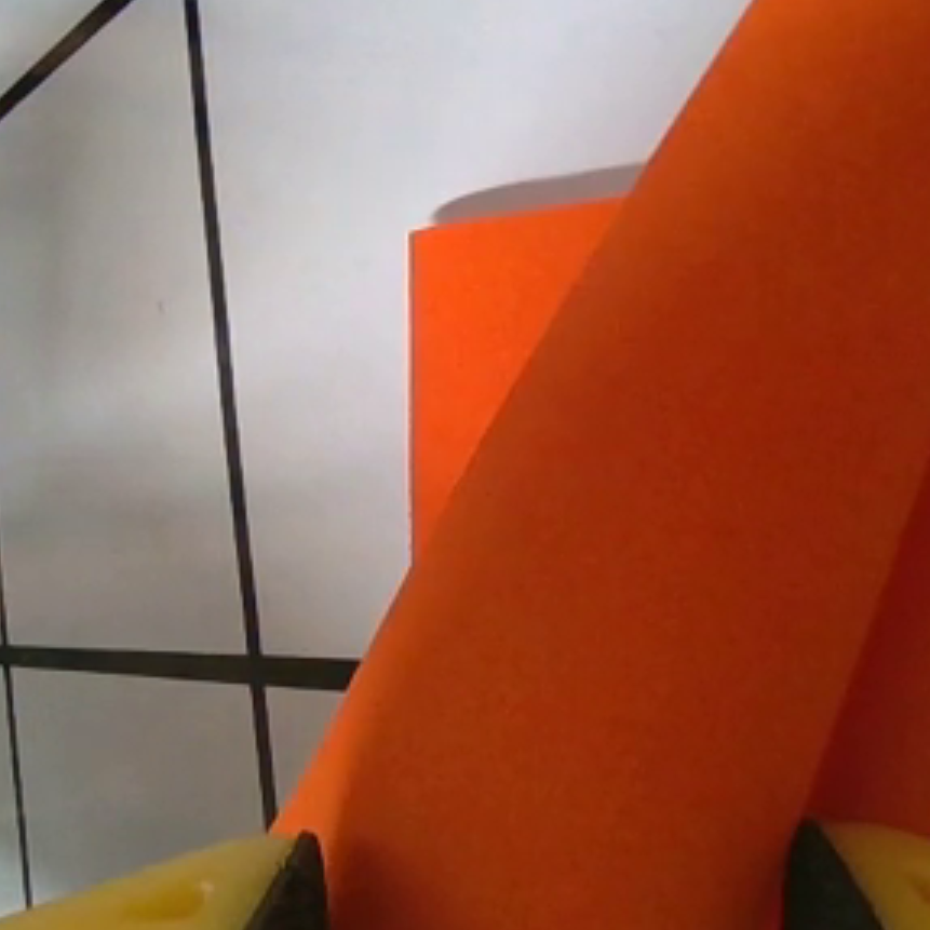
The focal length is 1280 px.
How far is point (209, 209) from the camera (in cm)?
17.3
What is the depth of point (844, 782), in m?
0.09
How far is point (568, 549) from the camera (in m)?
0.09
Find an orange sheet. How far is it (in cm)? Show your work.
Position in the image: (555, 785)
Endpoints: (458, 490), (861, 642)
Size in the image = √((861 − 458)² + (642 − 490)²) = 431 px
True size ≈ 3.0 cm
Distance from the camera = focal length × true size / size in the image = 1280 × 3.0 / 431 = 8.9 cm
